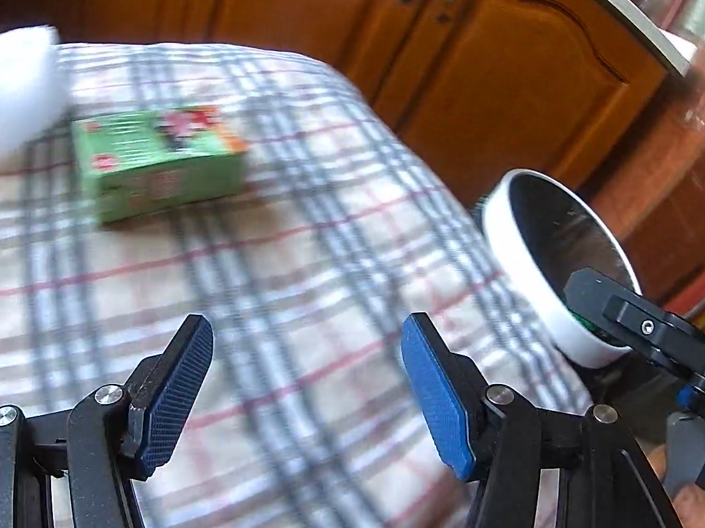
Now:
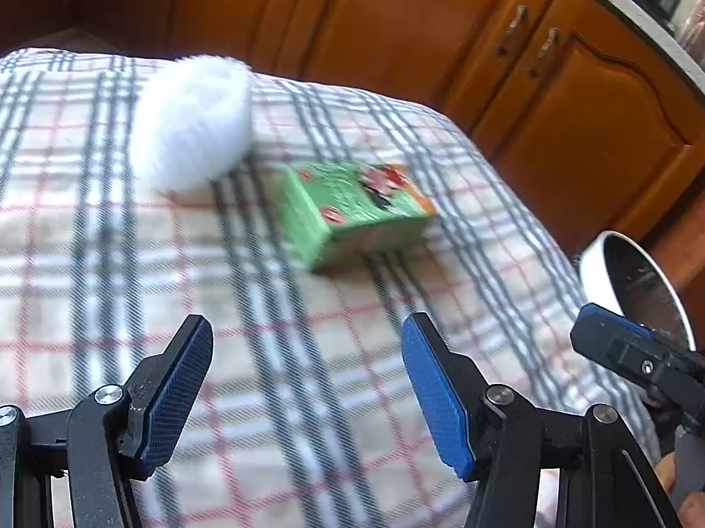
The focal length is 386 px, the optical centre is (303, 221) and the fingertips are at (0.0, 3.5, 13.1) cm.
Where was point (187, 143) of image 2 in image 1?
out of view
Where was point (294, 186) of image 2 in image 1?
[80, 138]
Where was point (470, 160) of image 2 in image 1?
[334, 100]
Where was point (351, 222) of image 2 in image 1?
[127, 167]
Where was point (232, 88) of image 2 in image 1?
[32, 53]
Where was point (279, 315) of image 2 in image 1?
[59, 272]
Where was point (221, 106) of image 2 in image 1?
[21, 73]
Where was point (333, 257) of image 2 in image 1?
[119, 209]
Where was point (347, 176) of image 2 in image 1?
[139, 122]
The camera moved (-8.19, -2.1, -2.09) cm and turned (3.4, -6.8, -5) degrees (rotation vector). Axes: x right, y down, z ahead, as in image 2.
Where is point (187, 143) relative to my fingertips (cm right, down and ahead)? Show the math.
In image 1: out of view, so can't triangulate
Estimated depth ≈ 18.5 cm
Right of the camera ≈ -5.8 cm
Down from the camera ≈ -3.9 cm
From the fingertips = (right, down, depth) − fingertips = (-5.8, -3.9, 18.5) − (0.0, 3.5, 13.1) = (-5.8, -7.4, 5.4) cm
Between the fingers? no
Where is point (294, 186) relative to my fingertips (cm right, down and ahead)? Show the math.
In image 1: (80, 138)
Lens distortion: too large to triangulate
Estimated depth ≈ 19.9 cm
Right of the camera = (x − centre x) × depth / focal length = (294 − 303) × 19.9 / 386 = -0.5 cm
Down from the camera = (y − centre y) × depth / focal length = (186 − 221) × 19.9 / 386 = -1.8 cm
From the fingertips = (right, down, depth) − fingertips = (-0.5, -1.8, 19.9) − (0.0, 3.5, 13.1) = (-0.5, -5.3, 6.8) cm
Between the fingers? no
